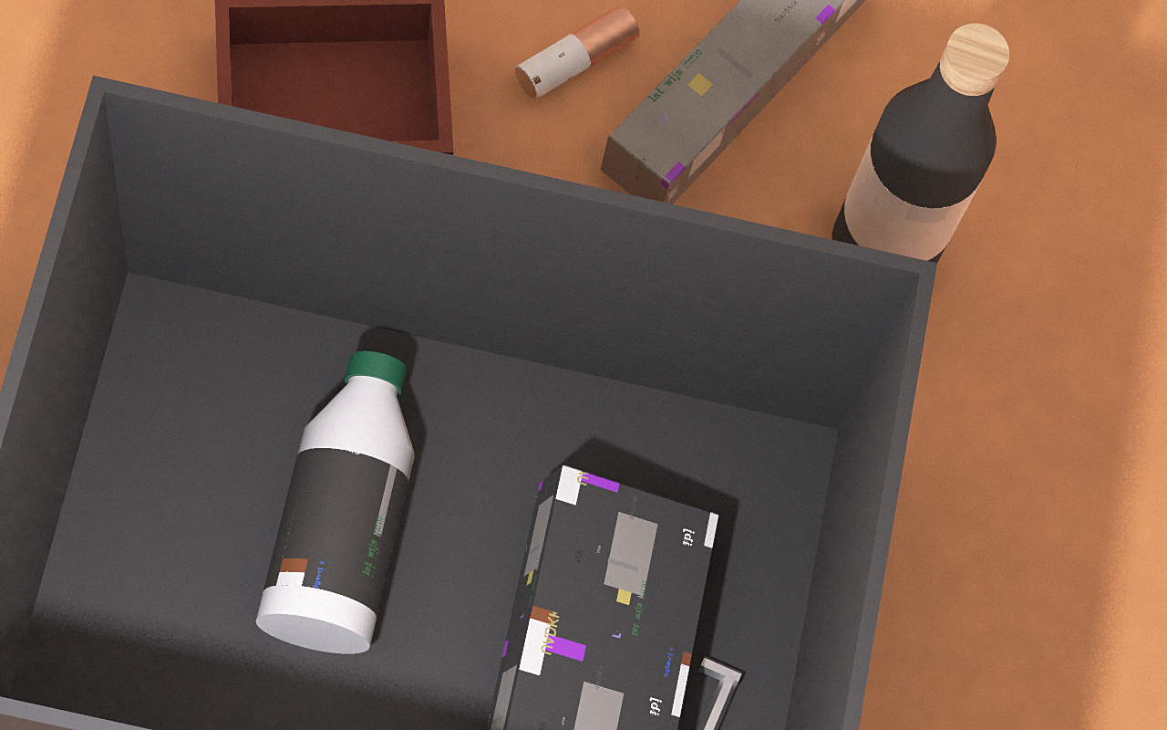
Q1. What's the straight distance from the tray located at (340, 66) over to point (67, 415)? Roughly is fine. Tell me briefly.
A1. ~27 cm

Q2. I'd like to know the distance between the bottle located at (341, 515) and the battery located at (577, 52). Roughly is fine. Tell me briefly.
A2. Close to 31 cm.

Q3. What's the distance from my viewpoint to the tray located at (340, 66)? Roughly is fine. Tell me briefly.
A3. 161 cm or so.

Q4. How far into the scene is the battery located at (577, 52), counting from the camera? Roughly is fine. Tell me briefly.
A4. 161 cm from the camera.

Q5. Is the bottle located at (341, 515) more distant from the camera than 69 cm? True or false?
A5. True

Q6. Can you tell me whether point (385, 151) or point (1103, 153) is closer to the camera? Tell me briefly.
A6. Closer: point (385, 151)

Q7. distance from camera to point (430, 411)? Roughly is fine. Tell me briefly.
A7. 154 cm, roughly.

